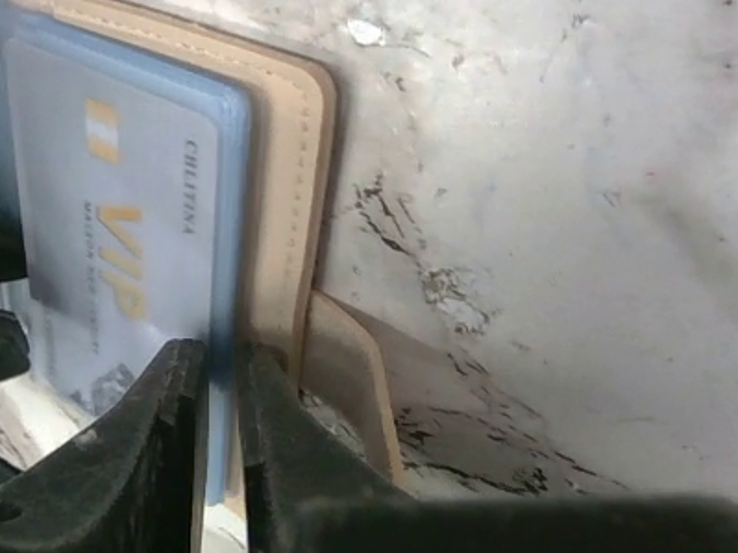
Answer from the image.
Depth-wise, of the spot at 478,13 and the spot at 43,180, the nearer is the spot at 478,13.
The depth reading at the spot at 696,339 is 11 centimeters.
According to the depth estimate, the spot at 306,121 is 12 centimeters from the camera.
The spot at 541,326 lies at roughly 12 centimeters from the camera.
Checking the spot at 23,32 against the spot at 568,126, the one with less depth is the spot at 568,126.
